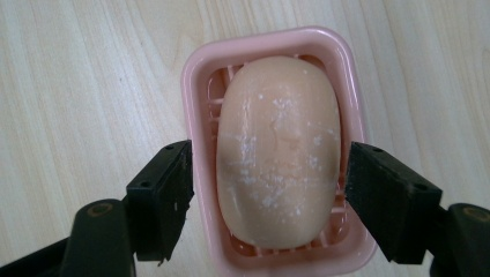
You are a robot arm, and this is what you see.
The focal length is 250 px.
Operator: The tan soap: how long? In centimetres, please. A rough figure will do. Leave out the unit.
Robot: 9
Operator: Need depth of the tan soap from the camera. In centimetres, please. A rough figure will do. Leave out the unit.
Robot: 11
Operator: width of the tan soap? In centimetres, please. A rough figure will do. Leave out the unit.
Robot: 6
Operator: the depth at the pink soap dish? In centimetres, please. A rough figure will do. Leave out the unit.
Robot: 13
